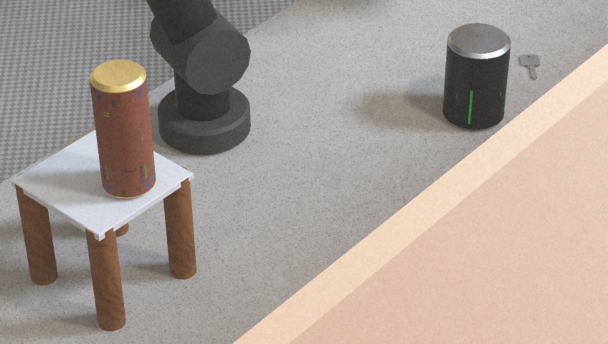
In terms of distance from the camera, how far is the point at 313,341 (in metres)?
0.676

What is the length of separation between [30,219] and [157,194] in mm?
138

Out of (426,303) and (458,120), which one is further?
(458,120)

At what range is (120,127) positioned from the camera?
1338mm

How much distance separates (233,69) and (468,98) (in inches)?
10.99

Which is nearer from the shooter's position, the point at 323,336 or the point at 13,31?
the point at 323,336

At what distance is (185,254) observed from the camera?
4.846 ft

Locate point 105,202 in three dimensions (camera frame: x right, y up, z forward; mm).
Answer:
(-194, -30, 1393)

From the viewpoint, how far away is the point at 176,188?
1.416m

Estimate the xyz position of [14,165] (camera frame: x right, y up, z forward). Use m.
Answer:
(-0.583, 0.014, 2.869)

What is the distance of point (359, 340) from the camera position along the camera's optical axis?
28.07 inches

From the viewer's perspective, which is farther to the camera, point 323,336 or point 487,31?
point 487,31

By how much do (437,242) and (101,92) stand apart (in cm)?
64.5

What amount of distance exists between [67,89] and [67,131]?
0.153 m

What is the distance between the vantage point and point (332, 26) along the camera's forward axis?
188.4cm

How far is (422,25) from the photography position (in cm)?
188.5

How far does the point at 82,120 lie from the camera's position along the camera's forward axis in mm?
2987

